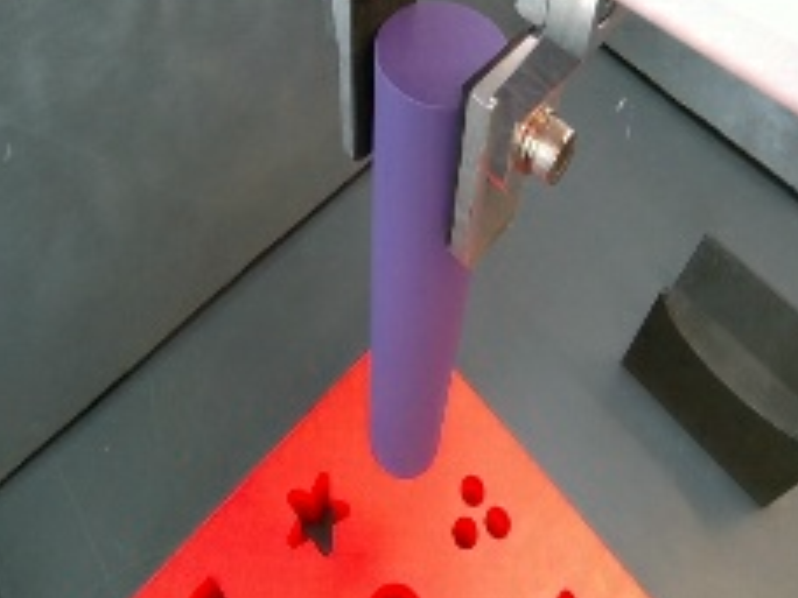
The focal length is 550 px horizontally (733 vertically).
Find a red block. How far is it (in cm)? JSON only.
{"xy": [390, 592], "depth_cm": 31.5}
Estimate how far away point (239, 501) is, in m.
0.323
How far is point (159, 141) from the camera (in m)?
0.403
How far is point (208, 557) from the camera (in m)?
0.309
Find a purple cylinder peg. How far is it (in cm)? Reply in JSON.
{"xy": [418, 243], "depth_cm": 15.7}
